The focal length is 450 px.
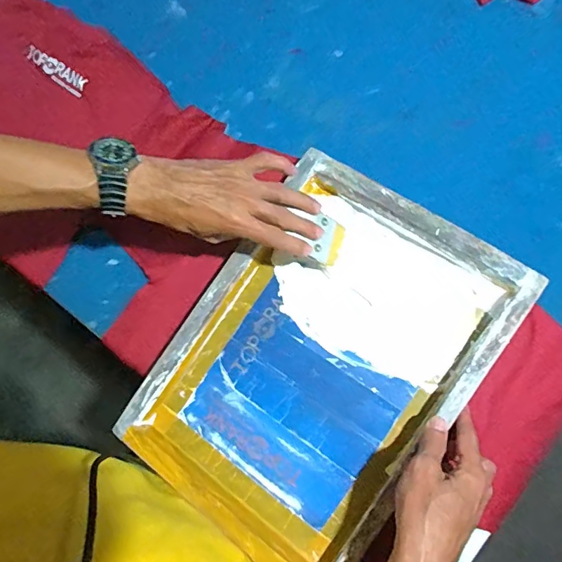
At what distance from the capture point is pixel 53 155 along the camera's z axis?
0.395 meters

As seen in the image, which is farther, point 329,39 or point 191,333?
point 329,39

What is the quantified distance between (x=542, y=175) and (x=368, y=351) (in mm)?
280

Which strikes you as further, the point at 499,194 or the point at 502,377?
the point at 499,194

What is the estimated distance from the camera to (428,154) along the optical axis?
1.829 ft

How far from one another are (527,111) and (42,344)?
5.015ft

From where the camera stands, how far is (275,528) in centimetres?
47.2

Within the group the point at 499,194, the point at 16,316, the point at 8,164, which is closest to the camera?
the point at 8,164

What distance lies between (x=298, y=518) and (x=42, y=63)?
28.91 inches

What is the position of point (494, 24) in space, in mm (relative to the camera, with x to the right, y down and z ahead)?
(267, -320, 580)

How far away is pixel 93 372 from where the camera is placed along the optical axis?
1.559 meters

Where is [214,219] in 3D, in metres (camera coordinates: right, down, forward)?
(-0.065, -0.059, 0.439)

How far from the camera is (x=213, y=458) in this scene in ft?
1.673

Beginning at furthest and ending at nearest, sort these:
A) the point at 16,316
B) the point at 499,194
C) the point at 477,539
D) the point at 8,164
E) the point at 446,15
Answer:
1. the point at 16,316
2. the point at 446,15
3. the point at 499,194
4. the point at 477,539
5. the point at 8,164

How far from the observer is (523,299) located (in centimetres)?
45.3

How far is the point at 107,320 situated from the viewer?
0.580 m

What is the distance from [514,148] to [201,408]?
47.8cm

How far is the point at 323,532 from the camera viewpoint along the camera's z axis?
0.470m

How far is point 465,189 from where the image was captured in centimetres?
53.7

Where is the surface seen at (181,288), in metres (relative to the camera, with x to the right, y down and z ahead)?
(-0.127, 0.010, 0.569)

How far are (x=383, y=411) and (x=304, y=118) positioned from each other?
38.2cm

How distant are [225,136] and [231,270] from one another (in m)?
0.206
